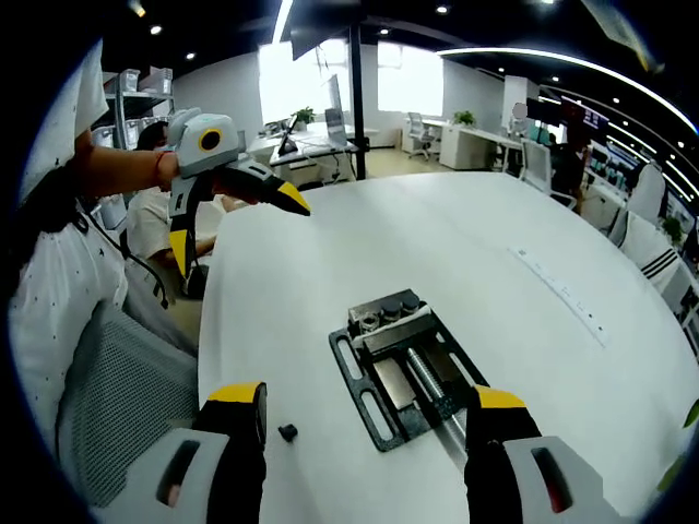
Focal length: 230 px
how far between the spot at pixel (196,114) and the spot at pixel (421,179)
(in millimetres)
691 millimetres

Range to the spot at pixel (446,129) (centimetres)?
285.1 centimetres

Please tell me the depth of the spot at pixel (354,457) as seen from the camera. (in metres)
0.172 metres

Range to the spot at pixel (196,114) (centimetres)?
17.2 centimetres

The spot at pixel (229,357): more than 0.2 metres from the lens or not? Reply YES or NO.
YES

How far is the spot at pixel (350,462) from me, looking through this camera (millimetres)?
168 millimetres

